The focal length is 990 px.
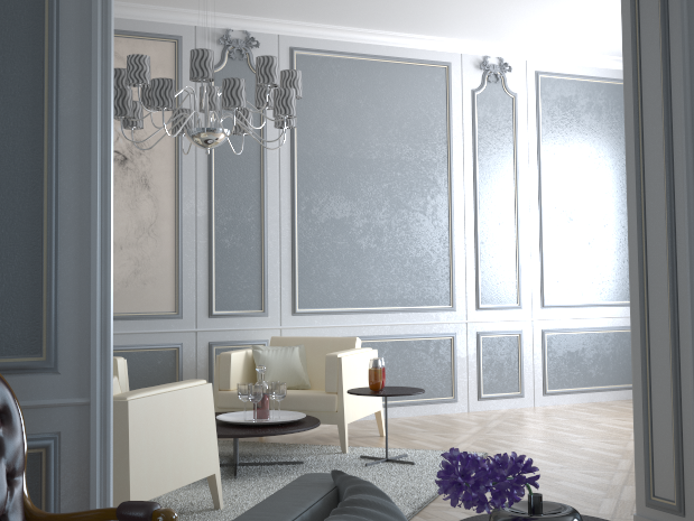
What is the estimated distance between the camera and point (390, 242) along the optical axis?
7.09 metres

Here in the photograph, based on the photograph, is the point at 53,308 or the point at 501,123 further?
the point at 501,123

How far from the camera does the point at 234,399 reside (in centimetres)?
579

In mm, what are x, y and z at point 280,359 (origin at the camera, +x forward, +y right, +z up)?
(6062, -402, -597)

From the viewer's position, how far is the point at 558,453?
5555mm

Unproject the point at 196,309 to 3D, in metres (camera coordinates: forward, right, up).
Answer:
(6.47, -0.97, -0.32)

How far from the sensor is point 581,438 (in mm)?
6050

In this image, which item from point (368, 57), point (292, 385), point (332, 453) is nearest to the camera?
point (332, 453)

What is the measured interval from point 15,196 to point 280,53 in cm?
446

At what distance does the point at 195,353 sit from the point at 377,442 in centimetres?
133

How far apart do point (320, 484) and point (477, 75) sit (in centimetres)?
636

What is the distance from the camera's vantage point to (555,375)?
7.68 metres

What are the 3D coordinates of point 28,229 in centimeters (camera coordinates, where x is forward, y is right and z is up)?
(251, -81, 8)

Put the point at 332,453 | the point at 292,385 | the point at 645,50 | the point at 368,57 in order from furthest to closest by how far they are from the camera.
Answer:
the point at 368,57
the point at 292,385
the point at 332,453
the point at 645,50

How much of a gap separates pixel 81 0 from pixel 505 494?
5.36 ft

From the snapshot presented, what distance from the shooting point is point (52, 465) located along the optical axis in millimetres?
2514

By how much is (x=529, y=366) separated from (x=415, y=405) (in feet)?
3.36

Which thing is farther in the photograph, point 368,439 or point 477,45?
point 477,45

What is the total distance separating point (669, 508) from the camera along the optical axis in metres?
3.57

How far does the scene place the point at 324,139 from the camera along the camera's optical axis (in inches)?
271

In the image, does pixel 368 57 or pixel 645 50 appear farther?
pixel 368 57

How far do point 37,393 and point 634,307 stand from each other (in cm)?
223

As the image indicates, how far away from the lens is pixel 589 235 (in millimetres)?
7854
